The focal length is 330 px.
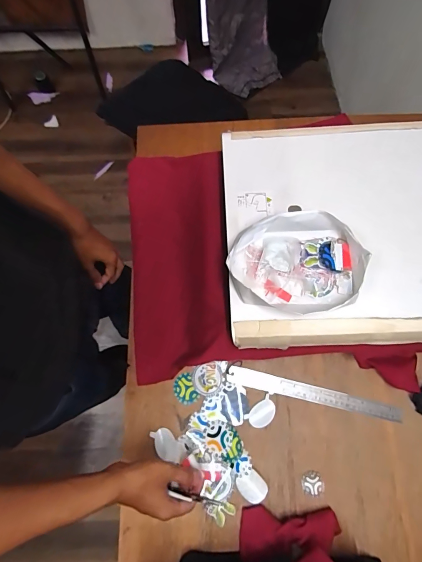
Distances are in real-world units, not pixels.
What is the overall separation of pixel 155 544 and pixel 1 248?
1.831 feet

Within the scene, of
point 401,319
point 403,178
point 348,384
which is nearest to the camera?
point 401,319

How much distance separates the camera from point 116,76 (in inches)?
74.69

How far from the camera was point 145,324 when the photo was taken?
2.341 feet

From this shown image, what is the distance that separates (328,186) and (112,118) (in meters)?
0.925

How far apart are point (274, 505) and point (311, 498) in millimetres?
65

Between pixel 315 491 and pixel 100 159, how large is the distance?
171.7 centimetres

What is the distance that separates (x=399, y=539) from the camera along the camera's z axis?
23.48 inches

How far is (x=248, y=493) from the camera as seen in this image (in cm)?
61.1

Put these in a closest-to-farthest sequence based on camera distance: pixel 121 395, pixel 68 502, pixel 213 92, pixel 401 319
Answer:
pixel 68 502, pixel 401 319, pixel 213 92, pixel 121 395

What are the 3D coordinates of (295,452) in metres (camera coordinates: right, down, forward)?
(0.151, 0.300, 0.633)

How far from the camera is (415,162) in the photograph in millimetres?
588

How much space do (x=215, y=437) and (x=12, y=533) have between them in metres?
0.326

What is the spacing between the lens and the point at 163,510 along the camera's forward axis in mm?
511

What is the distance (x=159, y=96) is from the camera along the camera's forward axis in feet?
4.073

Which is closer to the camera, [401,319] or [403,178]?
[401,319]

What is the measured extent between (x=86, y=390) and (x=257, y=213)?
437 millimetres

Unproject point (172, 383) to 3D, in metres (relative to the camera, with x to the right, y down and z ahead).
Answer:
(-0.075, 0.192, 0.666)

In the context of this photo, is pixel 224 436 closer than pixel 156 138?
Yes

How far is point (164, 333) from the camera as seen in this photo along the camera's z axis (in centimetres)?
69.5

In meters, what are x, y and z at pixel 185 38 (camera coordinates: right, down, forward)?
(-0.153, -1.444, 1.794)

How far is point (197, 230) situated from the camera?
2.265 feet

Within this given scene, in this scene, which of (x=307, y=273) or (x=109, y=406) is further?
(x=109, y=406)
